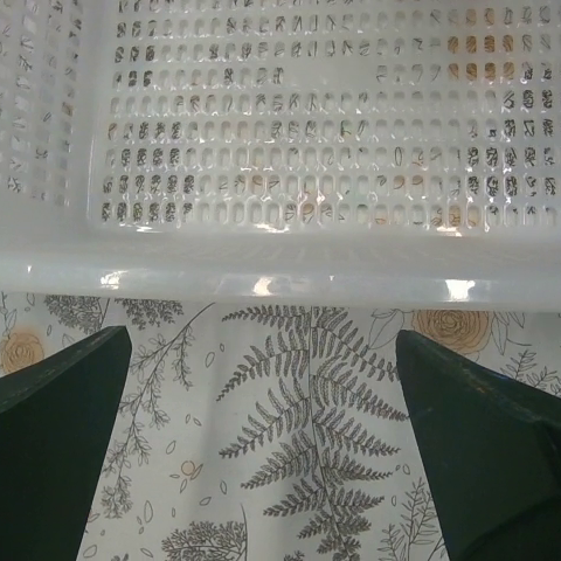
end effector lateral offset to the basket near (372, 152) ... 5.9 cm right
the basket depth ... 25.0 cm
